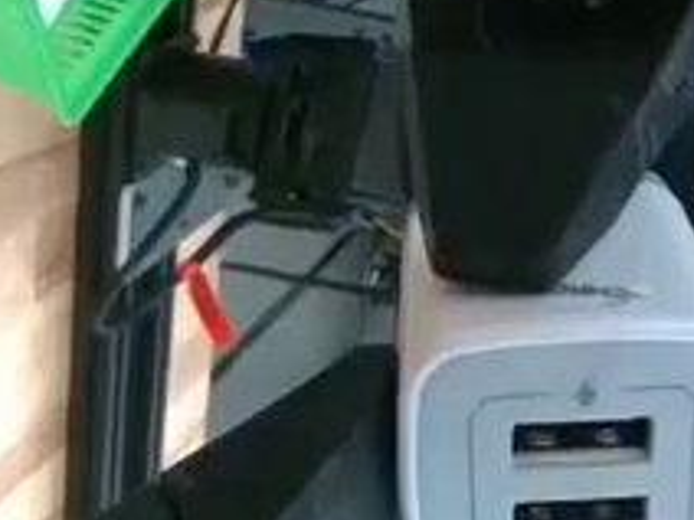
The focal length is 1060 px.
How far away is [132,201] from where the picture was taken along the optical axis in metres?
0.54

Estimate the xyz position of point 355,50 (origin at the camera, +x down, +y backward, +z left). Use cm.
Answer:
(-9.6, -49.3, -0.5)

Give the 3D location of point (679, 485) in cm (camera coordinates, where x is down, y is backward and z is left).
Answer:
(2.0, -9.2, -2.9)

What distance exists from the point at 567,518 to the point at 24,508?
506 millimetres

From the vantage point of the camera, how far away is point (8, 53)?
1.253ft

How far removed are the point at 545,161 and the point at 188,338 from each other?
602mm

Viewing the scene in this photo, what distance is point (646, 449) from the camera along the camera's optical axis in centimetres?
9.1

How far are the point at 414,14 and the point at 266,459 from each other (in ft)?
0.20

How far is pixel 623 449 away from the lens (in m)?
0.09

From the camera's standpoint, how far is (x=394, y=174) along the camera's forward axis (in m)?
0.47

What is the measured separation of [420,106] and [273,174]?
1.319ft

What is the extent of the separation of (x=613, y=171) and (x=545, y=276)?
0.056ft

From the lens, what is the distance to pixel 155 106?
520 millimetres

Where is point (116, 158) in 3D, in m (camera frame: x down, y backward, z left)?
(-0.048, -0.523, 0.103)

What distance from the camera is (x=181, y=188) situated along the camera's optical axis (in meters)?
0.55

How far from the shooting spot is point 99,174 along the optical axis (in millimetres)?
528

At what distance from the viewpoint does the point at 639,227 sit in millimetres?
105
